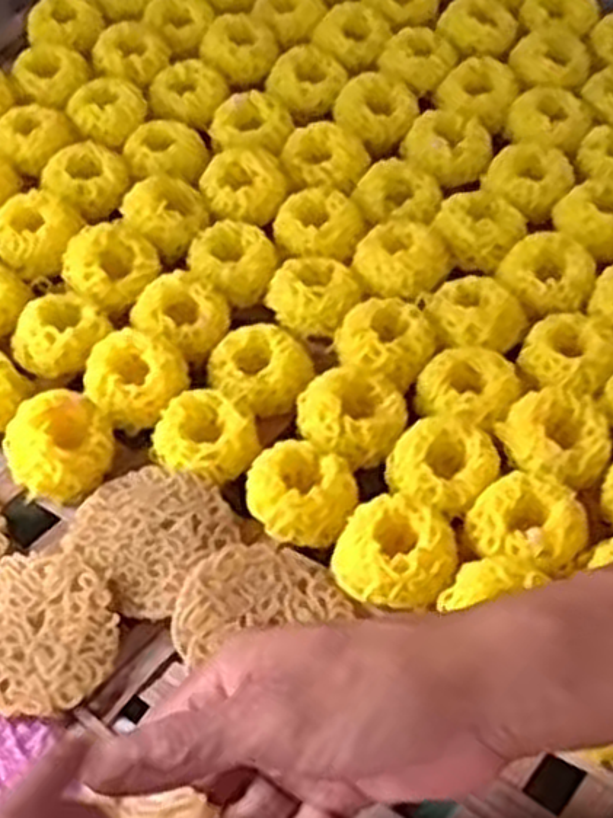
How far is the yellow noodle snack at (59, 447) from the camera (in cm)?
53.3
